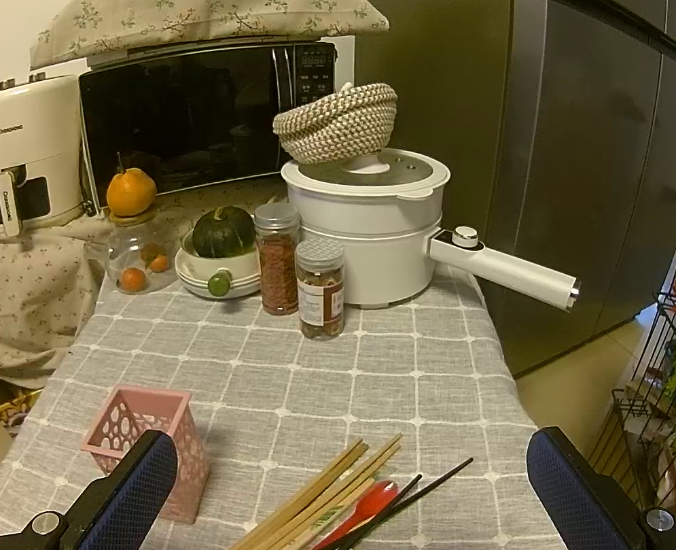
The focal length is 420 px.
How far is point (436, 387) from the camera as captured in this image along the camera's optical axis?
0.451 meters

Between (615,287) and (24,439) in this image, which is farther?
(615,287)

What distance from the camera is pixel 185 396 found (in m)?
0.314

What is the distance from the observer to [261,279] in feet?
1.841

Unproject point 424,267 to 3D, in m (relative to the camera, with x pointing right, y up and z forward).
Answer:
(0.121, 0.011, 0.579)

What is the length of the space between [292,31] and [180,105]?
22.1 cm

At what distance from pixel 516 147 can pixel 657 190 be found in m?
0.532

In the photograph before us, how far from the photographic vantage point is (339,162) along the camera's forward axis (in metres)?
0.559

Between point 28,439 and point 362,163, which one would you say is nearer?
point 28,439

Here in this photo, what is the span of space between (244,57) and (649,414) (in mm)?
837

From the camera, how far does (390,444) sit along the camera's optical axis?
384 millimetres

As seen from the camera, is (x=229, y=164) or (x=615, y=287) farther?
(x=615, y=287)

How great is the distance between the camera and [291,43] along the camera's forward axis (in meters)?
0.643

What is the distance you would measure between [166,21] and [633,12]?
31.31 inches

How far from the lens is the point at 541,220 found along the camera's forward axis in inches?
25.00

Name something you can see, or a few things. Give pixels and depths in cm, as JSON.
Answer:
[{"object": "grey checked tablecloth", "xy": [421, 378], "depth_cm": 46.6}, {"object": "red spoon", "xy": [344, 528], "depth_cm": 30.3}]

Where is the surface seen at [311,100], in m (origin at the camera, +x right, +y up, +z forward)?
(-0.049, 0.314, 0.709)

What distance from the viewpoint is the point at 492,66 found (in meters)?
0.580
